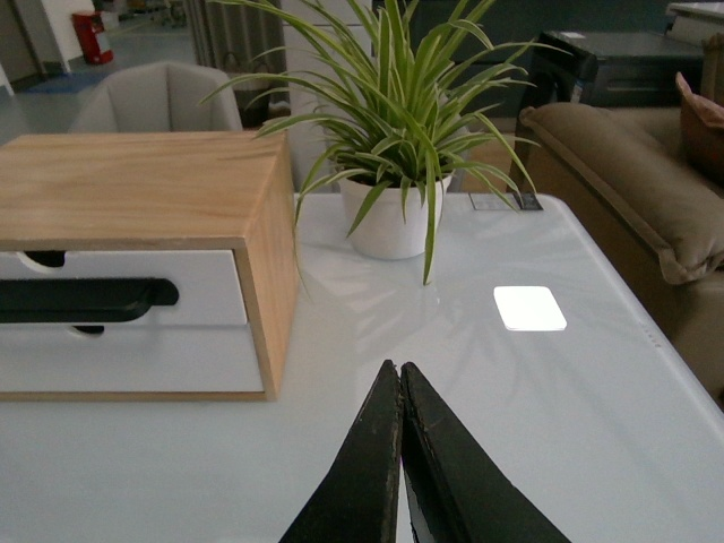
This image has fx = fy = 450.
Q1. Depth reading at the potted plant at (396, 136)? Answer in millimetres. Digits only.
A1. 585

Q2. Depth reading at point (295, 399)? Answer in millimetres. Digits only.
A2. 492

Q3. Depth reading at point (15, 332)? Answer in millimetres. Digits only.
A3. 419

